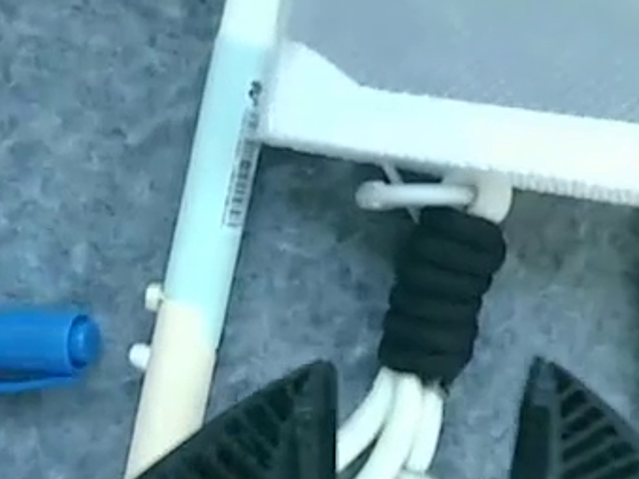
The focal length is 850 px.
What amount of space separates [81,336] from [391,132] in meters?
0.073

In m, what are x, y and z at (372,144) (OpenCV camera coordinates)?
(0.009, -0.016, 0.138)

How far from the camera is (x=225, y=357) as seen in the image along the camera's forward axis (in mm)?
169

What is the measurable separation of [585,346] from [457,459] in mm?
33

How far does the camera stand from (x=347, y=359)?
0.164 meters

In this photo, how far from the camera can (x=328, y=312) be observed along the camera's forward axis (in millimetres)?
165

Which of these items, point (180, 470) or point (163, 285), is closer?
point (180, 470)

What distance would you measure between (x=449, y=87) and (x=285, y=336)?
0.057 metres

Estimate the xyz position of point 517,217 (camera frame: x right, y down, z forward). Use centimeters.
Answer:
(3.7, -0.4, 15.7)

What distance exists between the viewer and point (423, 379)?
154 mm

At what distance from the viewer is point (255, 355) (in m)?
0.168

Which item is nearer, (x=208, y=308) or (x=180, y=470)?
(x=180, y=470)

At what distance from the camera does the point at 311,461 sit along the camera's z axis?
11.8cm

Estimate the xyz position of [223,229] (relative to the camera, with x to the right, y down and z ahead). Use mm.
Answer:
(-18, -2, 164)

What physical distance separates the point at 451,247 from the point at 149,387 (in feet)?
0.209

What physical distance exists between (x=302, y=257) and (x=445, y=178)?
3.2cm

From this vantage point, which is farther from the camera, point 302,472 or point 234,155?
point 234,155

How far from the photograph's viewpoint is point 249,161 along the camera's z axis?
0.164m

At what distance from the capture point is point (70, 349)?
16.6cm

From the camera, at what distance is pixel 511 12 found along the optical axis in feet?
0.511

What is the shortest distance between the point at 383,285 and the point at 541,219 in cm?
3.3
